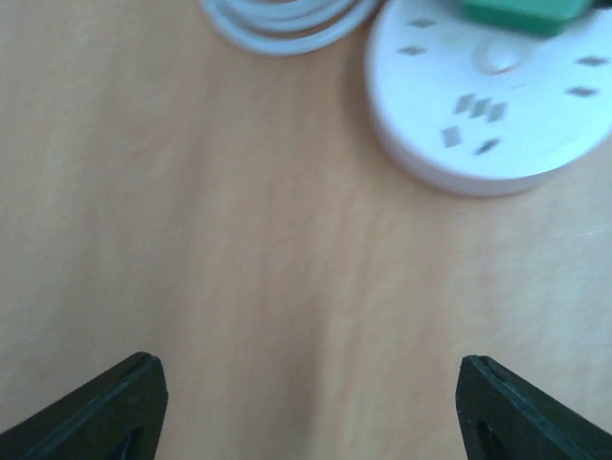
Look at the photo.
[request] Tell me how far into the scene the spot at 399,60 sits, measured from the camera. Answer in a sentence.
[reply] In this image, the depth of the spot at 399,60 is roughly 167 millimetres.
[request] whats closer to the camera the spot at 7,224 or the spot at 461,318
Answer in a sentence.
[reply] Checking the spot at 7,224 against the spot at 461,318, the one with less depth is the spot at 461,318.
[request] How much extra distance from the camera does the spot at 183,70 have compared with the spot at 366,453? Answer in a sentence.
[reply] The spot at 183,70 sits deeper in the scene than the spot at 366,453, by 37 millimetres.
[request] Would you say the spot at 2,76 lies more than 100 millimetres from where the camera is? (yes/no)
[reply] yes
